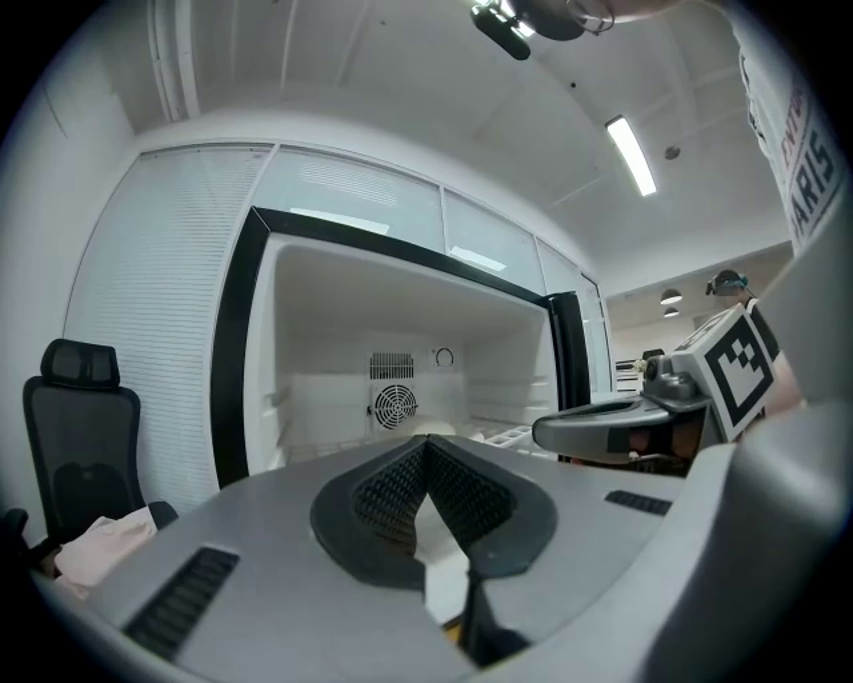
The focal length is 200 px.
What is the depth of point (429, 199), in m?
1.124
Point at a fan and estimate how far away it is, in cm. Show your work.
Pixel: (395, 402)
Endpoints: (376, 416), (412, 393)
Apparent size = √((412 - 376)² + (416 - 393)²) = 43 px
Physical size ≈ 7.4 cm
Distance from the camera = focal length × physical size / apparent size = 200 × 7.4 / 43 = 34.4 cm
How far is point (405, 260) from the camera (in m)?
0.161
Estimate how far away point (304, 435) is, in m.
0.254
